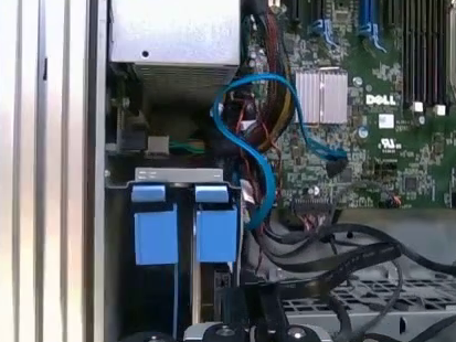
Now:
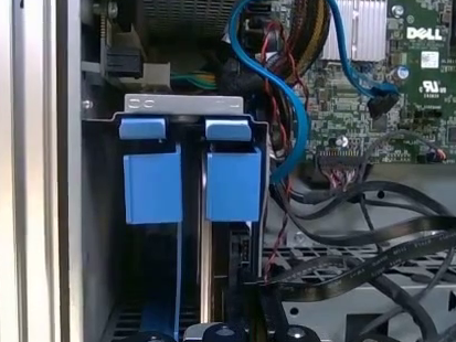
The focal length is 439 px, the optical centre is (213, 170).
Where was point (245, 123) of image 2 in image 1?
[224, 188]
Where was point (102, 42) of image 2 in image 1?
[118, 127]
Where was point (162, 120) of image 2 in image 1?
[163, 187]
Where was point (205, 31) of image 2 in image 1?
[196, 104]
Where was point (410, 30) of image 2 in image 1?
[368, 97]
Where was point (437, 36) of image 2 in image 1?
[392, 102]
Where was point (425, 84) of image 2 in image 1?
[383, 141]
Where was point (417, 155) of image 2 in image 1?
[379, 201]
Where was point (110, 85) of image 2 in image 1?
[123, 156]
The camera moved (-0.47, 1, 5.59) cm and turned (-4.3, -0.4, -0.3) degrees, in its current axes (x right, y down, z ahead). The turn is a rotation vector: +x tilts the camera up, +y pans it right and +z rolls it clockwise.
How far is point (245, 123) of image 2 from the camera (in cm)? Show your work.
In image 1: (224, 188)
Lens distortion: small
Corrected for the turn = (224, 188) rotated by (4.3, 0.4, 0.3) degrees = (227, 155)
Shift in y = 155 - 123 = 32 px
Pixels from centre = 155 - 170 = -15 px
Depth = (focal length × move down - pixels from centre × move ahead) / shift = (439 × 1 - (-15) × 5.59) / 32 = (439 - (-83.85)) / 32 = 522.85 / 32 = 16.3 cm
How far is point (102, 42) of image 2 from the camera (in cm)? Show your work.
In image 1: (118, 127)
Lens distortion: small
Corrected for the turn = (118, 127) rotated by (4.3, 0.4, 0.3) degrees = (121, 93)
Shift in y = 93 - 42 = 51 px
Pixels from centre = 93 - 170 = -77 px
Depth = (focal length × move down - pixels from centre × move ahead) / shift = (439 × 1 - (-77) × 5.59) / 51 = (439 - (-430.43)) / 51 = 869.43 / 51 = 17.0 cm
